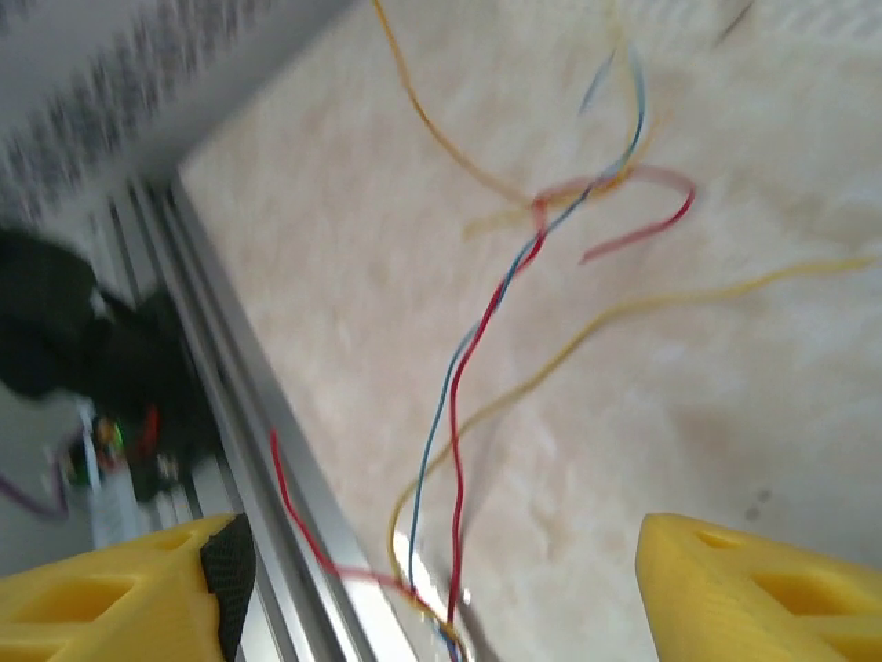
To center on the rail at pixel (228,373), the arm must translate left.
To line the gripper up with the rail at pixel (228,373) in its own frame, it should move 6 inches to the left and 5 inches down.
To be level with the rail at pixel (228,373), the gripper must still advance 11 inches.
